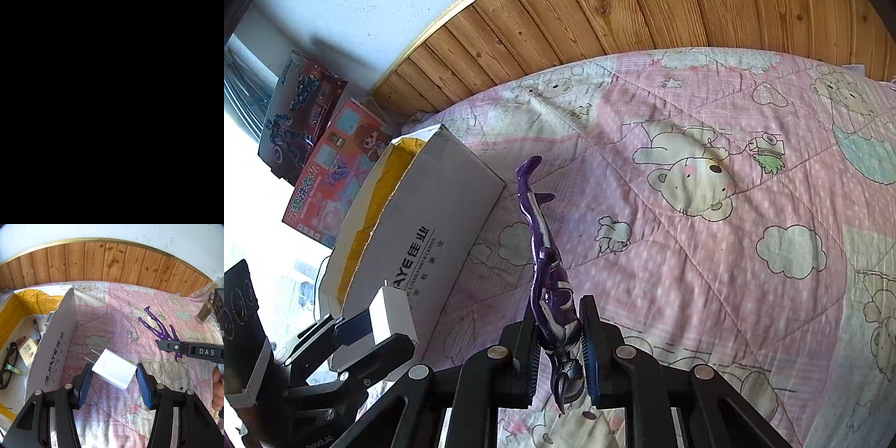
Q: between the white square plug charger at [114, 373] and the open white cardboard box at [53, 351] which is further from camera
(A) the open white cardboard box
(B) the white square plug charger
A: A
Q: between the pink bear-print bed quilt at [115, 327] and pixel [181, 314] which is further from camera
(A) pixel [181, 314]
(B) the pink bear-print bed quilt at [115, 327]
A: A
Q: between pixel [154, 364] and pixel [129, 367] which is further from camera
(A) pixel [129, 367]
(B) pixel [154, 364]
A: B
Q: between pixel [128, 402] and pixel [67, 423] which is further from camera
(A) pixel [128, 402]
(B) pixel [67, 423]
A: A
Q: between pixel [26, 364] and pixel [125, 263] which is further from camera
(A) pixel [125, 263]
(B) pixel [26, 364]
A: A
